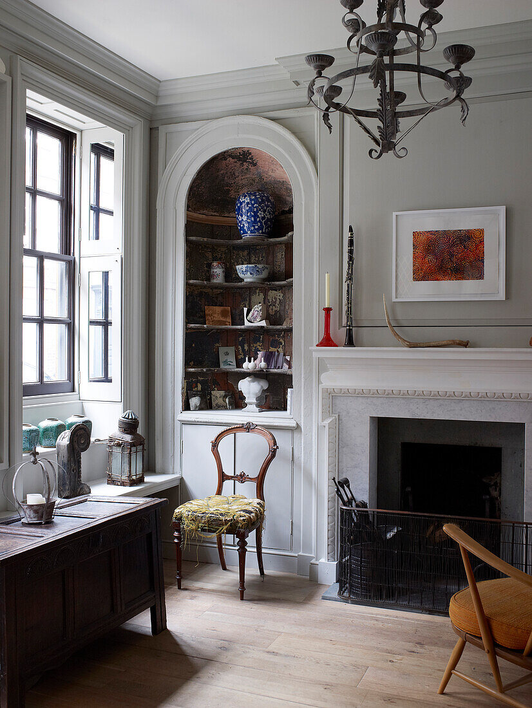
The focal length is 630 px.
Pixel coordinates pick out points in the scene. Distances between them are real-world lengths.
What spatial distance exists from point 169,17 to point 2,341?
199 centimetres

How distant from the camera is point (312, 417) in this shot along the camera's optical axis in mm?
4156

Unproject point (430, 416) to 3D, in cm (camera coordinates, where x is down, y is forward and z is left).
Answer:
(38, 379, -99)

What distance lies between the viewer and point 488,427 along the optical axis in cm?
405

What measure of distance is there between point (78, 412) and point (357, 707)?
2684 millimetres

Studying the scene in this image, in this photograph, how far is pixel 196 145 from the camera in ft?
14.7

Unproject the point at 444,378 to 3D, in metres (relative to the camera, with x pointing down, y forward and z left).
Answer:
(0.14, 3.72, -1.05)

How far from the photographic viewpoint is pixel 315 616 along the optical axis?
3.51 metres

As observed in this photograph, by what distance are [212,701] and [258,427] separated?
1.86 metres

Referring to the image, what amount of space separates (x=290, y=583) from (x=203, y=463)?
1.01 m

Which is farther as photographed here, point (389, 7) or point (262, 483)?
point (262, 483)

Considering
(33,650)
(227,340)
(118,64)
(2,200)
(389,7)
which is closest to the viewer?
(389,7)

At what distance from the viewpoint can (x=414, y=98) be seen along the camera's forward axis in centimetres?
384

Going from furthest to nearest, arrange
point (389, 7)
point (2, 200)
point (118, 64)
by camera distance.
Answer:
point (118, 64)
point (2, 200)
point (389, 7)

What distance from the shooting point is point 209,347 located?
15.8 ft

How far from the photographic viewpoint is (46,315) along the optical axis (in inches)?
167

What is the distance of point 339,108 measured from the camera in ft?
7.03

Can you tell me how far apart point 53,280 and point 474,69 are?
9.71ft

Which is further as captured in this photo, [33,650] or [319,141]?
[319,141]

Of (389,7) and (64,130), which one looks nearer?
(389,7)

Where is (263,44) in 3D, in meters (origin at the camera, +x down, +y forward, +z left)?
(-1.86, 3.80, 0.02)

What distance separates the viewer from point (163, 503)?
3.42 metres

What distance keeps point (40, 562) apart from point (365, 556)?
1922mm
